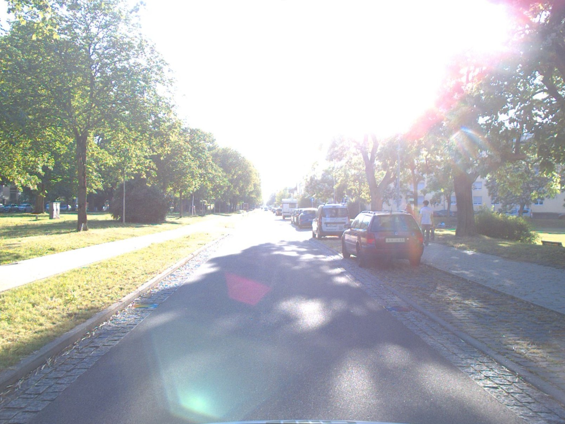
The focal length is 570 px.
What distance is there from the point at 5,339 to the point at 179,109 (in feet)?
63.1

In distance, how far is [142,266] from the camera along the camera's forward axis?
14.2 meters

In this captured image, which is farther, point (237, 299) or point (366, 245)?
point (366, 245)

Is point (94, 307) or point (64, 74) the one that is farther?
point (64, 74)

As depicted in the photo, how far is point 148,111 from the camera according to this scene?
77.4 feet

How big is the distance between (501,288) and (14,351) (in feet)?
29.1

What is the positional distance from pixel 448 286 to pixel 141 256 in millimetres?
9113

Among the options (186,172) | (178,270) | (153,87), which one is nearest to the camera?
(178,270)

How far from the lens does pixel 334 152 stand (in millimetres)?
44043

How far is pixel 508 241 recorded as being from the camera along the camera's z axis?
22.0 meters

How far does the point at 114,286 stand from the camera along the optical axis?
10895mm

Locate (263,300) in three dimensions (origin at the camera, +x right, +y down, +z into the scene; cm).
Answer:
(-32, 144, 969)

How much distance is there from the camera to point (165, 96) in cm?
2784

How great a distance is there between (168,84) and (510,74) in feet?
50.9

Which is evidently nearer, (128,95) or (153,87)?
(128,95)

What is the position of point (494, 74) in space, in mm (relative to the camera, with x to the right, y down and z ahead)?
(6540, -4033, 17570)

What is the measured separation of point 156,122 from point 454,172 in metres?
13.4

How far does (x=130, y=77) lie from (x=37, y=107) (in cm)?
429

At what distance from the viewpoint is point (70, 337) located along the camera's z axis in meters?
6.74

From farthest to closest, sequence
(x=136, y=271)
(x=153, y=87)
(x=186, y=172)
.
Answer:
(x=186, y=172) > (x=153, y=87) > (x=136, y=271)

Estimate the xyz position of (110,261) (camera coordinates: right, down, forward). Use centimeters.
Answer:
(-445, 123, 1472)

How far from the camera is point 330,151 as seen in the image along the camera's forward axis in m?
45.6

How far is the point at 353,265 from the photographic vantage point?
1644cm
